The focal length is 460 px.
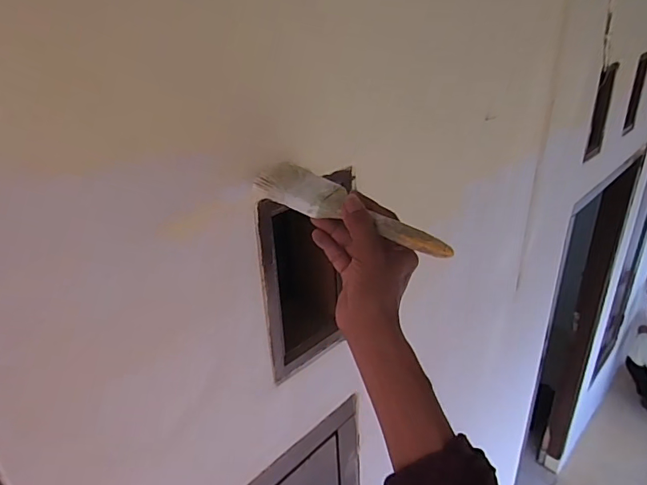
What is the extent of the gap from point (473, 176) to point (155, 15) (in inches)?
22.74

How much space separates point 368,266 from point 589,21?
990 mm

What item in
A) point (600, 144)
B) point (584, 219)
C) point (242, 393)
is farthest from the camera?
point (584, 219)

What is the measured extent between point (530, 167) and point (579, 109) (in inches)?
11.83

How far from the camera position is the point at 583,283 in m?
2.30

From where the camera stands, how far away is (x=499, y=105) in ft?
2.65

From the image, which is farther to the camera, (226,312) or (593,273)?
(593,273)

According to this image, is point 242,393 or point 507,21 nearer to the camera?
point 242,393

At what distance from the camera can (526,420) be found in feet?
5.60

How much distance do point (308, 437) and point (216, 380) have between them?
229mm

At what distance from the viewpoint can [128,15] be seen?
53.9cm

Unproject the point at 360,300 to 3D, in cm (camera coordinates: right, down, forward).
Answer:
(3.3, 5.2, 41.1)

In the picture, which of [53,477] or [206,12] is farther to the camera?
[206,12]

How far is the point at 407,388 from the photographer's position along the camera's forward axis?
1.253ft

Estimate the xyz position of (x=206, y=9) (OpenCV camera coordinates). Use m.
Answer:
(-0.147, -0.291, 0.575)

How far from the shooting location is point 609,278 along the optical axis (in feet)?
7.46

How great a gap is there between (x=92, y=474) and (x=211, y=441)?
0.13 metres

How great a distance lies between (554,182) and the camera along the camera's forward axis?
4.214ft

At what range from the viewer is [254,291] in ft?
1.69

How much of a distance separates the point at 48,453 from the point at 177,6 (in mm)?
505

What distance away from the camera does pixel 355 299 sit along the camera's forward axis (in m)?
0.41

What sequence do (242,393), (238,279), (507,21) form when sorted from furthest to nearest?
(507,21), (242,393), (238,279)

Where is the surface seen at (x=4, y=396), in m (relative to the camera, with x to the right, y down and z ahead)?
(-0.254, 0.123, 0.365)
